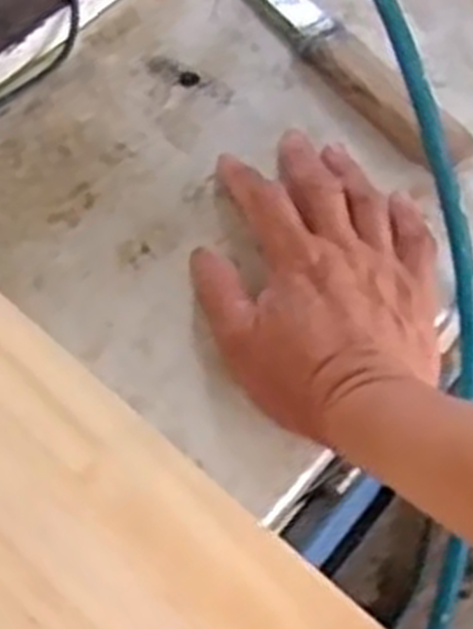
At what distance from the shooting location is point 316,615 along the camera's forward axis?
0.442 m

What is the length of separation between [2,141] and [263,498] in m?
0.220

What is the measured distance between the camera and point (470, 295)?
554 millimetres

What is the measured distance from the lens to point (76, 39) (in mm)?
605

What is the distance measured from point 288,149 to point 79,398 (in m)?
0.186

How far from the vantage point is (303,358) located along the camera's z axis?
49.4 cm

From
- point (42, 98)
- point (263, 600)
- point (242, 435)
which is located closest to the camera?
point (263, 600)

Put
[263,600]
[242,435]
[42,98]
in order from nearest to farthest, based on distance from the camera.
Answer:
[263,600] → [242,435] → [42,98]

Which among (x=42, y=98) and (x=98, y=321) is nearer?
(x=98, y=321)

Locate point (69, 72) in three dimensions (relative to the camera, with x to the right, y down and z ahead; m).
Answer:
(-0.089, -0.129, 0.597)

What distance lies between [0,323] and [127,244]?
94 millimetres

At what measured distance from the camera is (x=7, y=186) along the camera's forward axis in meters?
0.550

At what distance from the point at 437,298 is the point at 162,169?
0.479 ft

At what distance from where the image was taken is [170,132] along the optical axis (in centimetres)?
57.8

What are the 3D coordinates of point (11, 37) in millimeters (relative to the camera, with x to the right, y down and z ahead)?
(-113, -139, 559)

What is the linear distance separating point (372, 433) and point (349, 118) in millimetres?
199

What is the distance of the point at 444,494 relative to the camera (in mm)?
420

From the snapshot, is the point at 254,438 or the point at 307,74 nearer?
the point at 254,438

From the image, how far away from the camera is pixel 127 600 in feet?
1.418

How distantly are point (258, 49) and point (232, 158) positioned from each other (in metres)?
0.078

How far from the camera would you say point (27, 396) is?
1.508 feet

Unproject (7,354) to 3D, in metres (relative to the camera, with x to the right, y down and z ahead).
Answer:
(-0.094, 0.017, 0.467)
